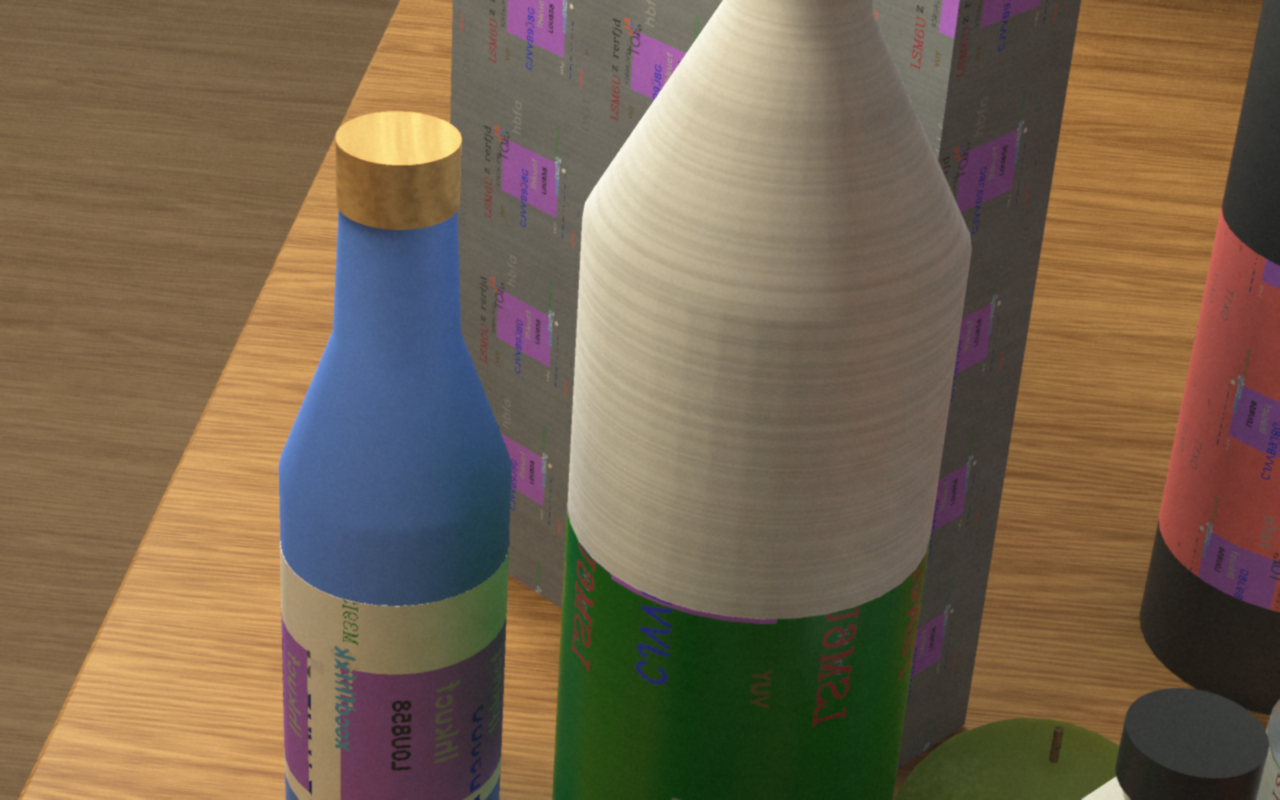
From where this photo was taken, how far away is the bottle seen at (395,500)?
[1] 61 centimeters [2] 31 centimeters [3] 43 centimeters
[1]
For this photo, is the point at (377,96) or the point at (1056,760) closer to the camera?
[1] the point at (1056,760) [2] the point at (377,96)
[1]
Is the point at (553,718) out past 99 centimeters from the camera?
[1] Yes [2] No
[2]
If I'm looking through this camera, how far away is the point at (585,602)?
[1] 58 centimeters [2] 127 centimeters
[1]
The point at (209,201) — depth?
[1] 272 centimeters [2] 191 centimeters
[1]
Is the point at (858,365) or the point at (951,435) the nearer one?
[1] the point at (858,365) [2] the point at (951,435)
[1]
